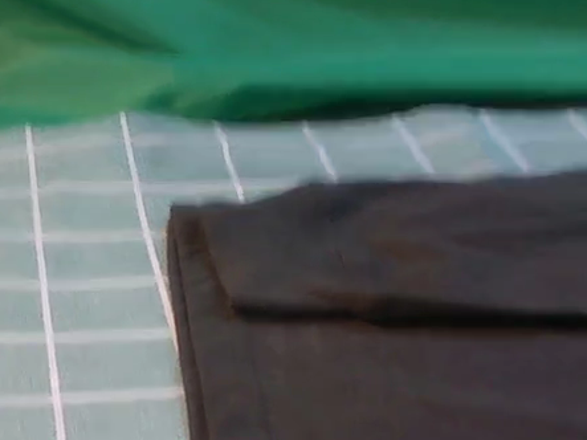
Query: Which of pixel [337, 416] and pixel [247, 96] is at the greater distance from the camera?
Result: Pixel [247, 96]
Query: what depth is pixel [351, 48] at
Result: Around 64.4 cm
Query: depth from camera for pixel [199, 171]
Result: Around 56.6 cm
Query: Measure how far pixel [247, 96] and pixel [337, 416] are from each other.
Result: Around 25.3 cm
Query: I wonder if pixel [400, 410] is further away from the camera than pixel [546, 92]. (yes/no)
Result: No
Query: How far away from the viewer does pixel [175, 161] sit?
Result: Around 57.3 cm
